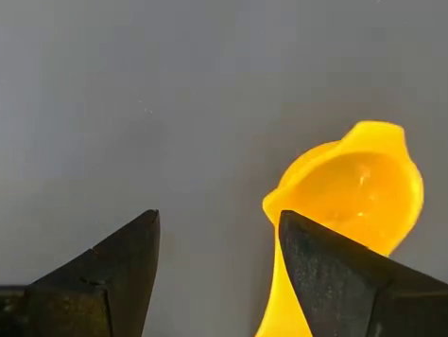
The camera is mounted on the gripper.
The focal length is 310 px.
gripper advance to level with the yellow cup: 0.019 m
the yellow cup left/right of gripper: right
